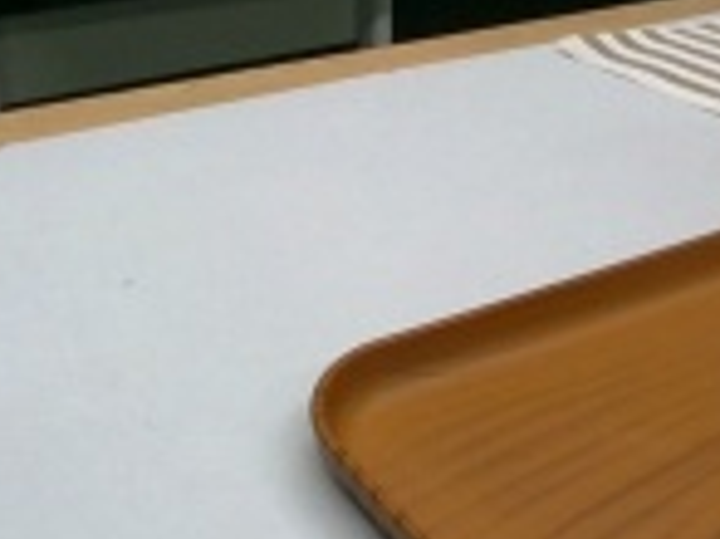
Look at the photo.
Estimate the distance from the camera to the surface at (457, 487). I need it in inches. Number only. 10.1
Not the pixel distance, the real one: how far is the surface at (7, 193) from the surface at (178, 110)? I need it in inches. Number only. 5.3
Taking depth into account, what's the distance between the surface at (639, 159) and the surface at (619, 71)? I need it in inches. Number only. 4.9
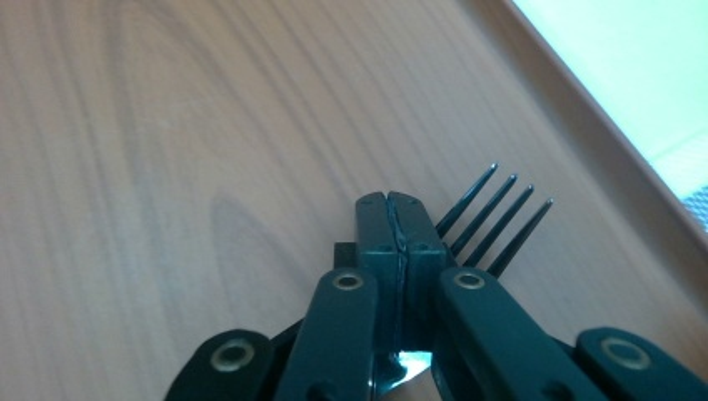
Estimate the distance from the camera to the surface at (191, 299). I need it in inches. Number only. 4.4
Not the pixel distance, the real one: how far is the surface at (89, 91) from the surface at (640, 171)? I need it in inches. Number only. 7.6
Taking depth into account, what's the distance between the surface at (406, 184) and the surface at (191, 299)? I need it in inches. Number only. 3.1
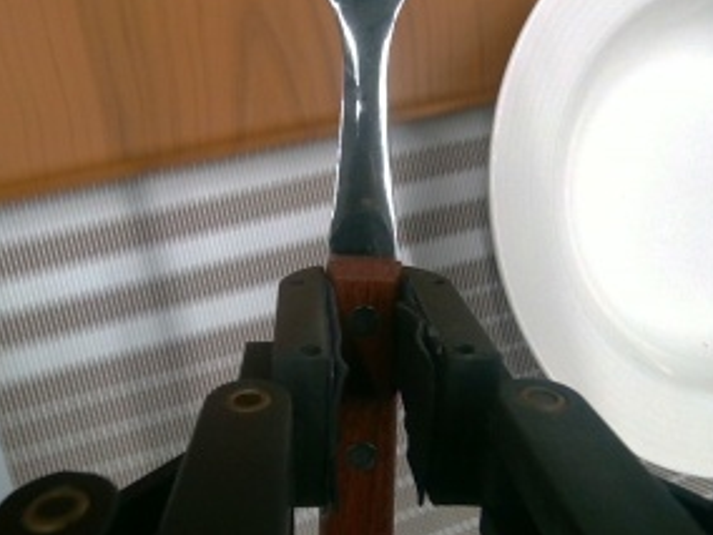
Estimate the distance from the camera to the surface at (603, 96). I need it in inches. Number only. 8.7
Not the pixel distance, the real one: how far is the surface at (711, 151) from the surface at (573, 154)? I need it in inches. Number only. 2.6
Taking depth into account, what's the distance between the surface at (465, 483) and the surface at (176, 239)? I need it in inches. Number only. 5.5
